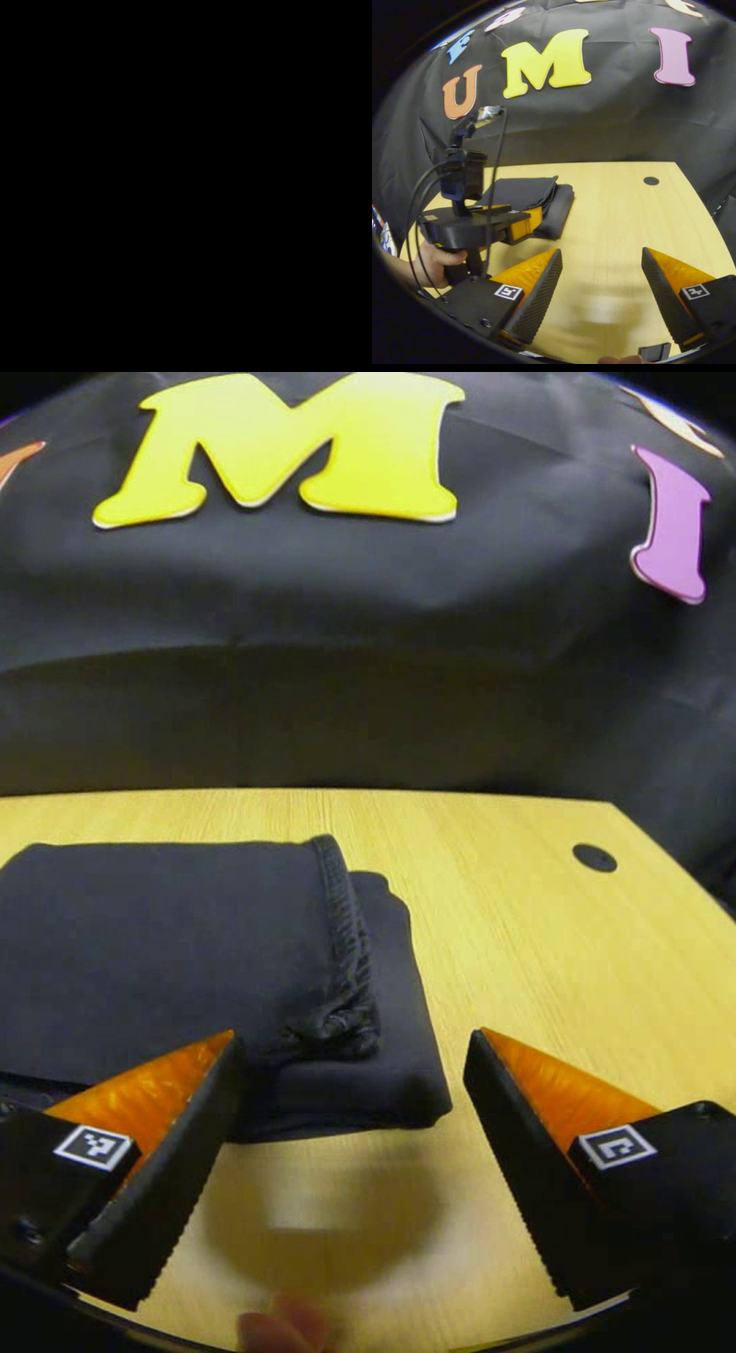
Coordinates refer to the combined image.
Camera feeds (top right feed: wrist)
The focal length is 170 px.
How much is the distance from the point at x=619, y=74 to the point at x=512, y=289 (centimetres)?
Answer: 61.5 centimetres.
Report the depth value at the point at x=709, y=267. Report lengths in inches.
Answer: 6.7 inches.
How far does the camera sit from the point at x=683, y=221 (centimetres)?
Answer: 30.0 centimetres.
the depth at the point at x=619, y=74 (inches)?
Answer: 15.4 inches.
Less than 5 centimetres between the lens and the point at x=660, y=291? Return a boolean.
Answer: False
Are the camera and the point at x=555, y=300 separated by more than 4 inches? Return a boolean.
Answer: True
